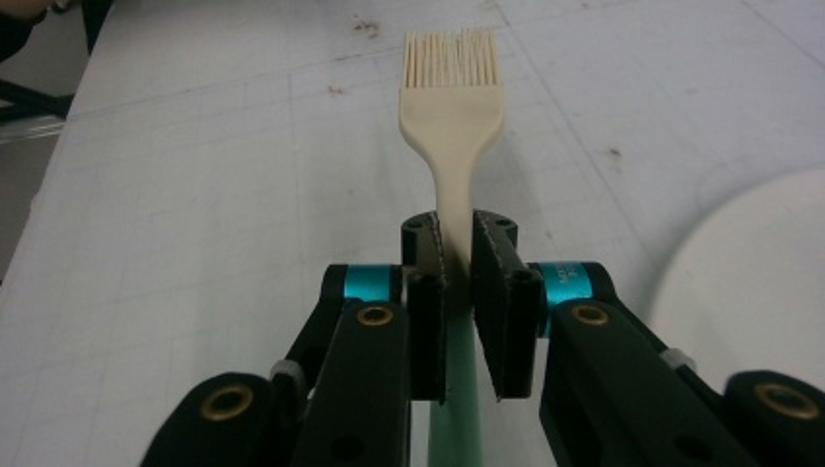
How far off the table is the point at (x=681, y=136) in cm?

Around 0 centimetres.

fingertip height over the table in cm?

Around 4 centimetres.

